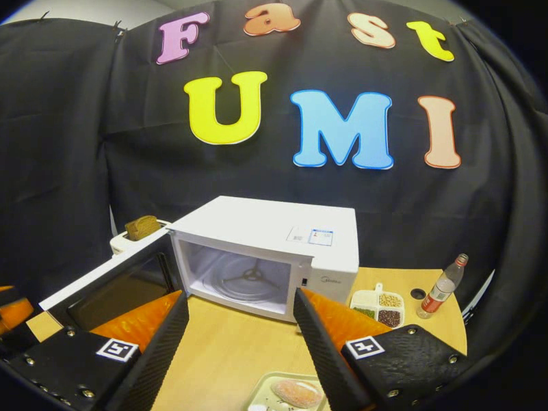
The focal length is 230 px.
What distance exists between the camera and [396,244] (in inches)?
29.16

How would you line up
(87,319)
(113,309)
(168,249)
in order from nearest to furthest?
(87,319) → (113,309) → (168,249)

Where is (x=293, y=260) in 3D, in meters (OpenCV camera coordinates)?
(0.035, 0.108, 0.368)

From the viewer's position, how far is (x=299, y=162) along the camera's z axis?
0.722m

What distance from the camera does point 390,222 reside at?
72.6 cm

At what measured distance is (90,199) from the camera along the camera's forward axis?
72.5 centimetres

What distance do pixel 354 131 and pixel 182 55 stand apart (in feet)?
2.531

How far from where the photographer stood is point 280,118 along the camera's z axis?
2.255 ft

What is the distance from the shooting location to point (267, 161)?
74.0cm

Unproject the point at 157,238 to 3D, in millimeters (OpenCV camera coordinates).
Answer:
(-231, 77, 393)

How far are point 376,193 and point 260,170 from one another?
0.419 meters

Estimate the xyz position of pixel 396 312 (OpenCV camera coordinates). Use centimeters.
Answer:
(34.1, 31.8, 45.3)

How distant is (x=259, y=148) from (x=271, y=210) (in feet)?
0.984

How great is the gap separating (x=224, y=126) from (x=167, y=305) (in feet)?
2.385

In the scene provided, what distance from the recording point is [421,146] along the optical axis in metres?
0.629

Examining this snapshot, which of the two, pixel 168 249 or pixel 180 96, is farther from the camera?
pixel 180 96

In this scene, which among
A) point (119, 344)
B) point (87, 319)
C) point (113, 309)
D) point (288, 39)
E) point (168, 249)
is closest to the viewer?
point (119, 344)

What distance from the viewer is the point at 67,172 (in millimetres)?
647

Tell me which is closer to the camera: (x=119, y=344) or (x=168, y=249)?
(x=119, y=344)

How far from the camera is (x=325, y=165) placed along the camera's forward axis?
71.5 centimetres

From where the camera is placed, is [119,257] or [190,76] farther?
[190,76]

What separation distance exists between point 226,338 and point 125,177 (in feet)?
2.702

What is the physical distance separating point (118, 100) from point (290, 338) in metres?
1.194
